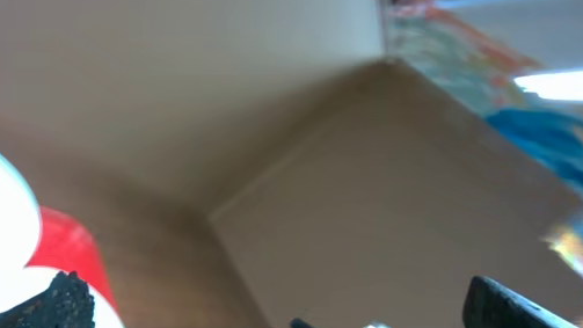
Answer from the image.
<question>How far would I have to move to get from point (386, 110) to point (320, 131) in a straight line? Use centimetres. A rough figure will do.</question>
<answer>Point (386, 110) and point (320, 131) are 19 centimetres apart.</answer>
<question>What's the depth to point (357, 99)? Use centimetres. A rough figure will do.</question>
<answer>The camera sees point (357, 99) at a depth of 110 centimetres.</answer>
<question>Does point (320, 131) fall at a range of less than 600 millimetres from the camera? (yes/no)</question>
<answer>No.</answer>
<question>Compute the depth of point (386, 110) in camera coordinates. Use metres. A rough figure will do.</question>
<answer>Point (386, 110) sits 1.06 metres from the camera.</answer>
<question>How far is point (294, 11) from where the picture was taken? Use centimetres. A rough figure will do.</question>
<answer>From where the picture was taken, point (294, 11) is about 76 centimetres away.</answer>
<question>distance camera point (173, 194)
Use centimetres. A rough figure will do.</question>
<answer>Point (173, 194) has a depth from the camera of 98 centimetres.</answer>
